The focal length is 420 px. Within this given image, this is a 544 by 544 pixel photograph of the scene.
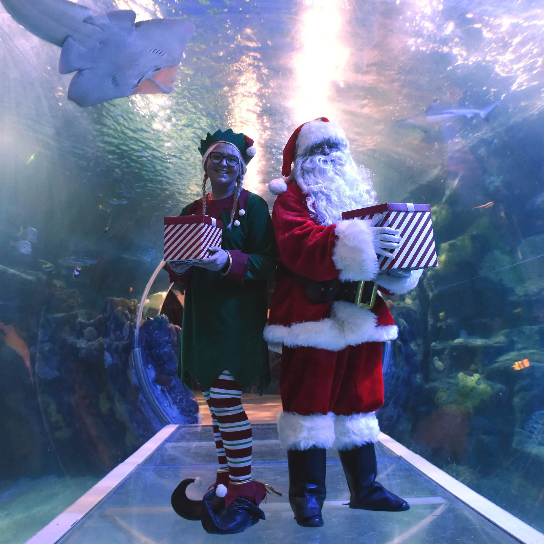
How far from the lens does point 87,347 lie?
9.09 ft

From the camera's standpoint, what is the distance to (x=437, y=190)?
2879mm

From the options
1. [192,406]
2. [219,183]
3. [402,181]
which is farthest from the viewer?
[192,406]

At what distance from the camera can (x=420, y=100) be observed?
251 cm

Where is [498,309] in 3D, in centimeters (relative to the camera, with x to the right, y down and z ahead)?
(133, 22, 244)

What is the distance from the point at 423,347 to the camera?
3082 millimetres

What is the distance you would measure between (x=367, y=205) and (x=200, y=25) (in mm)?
1261

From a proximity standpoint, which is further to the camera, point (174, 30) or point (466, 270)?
point (466, 270)

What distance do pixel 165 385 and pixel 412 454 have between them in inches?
90.2

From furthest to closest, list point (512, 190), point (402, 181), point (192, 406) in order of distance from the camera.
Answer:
point (192, 406), point (402, 181), point (512, 190)

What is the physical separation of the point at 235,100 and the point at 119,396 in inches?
94.6

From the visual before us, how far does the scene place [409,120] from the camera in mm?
2635

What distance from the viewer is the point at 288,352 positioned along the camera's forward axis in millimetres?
1772

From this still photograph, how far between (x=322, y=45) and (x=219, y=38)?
552 mm

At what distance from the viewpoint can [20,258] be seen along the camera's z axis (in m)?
2.00

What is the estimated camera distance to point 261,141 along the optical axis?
2902 mm

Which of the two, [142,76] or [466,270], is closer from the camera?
[142,76]

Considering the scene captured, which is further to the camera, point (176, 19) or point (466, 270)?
point (466, 270)

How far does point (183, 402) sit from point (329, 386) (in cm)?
272

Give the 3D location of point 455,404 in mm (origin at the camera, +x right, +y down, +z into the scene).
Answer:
(1168, 842, 2648)

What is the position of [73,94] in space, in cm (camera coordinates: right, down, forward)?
(-99, -89, 207)

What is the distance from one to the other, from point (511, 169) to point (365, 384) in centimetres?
156

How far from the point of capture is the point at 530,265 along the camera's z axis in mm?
2244
